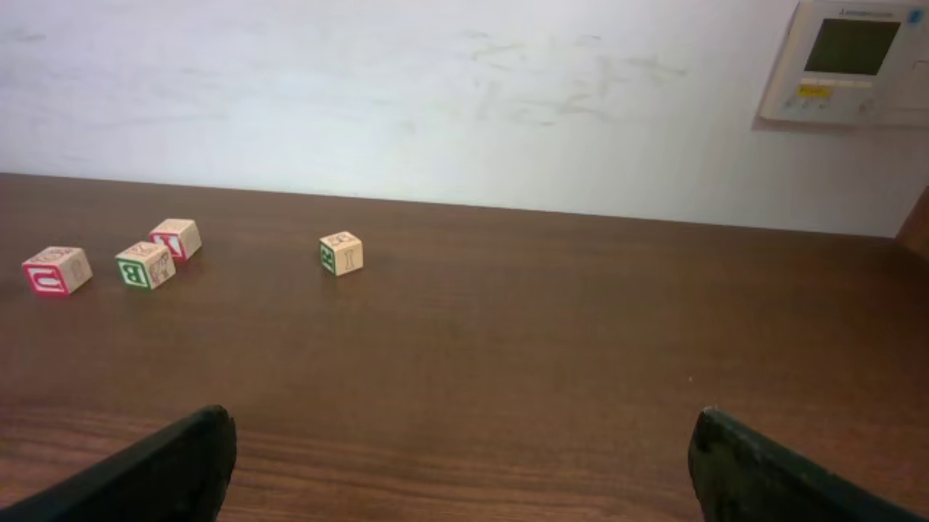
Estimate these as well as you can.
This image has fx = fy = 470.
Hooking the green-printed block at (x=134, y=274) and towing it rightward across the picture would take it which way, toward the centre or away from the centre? Toward the centre
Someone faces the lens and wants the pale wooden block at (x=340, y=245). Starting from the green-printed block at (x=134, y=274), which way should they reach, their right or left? Left
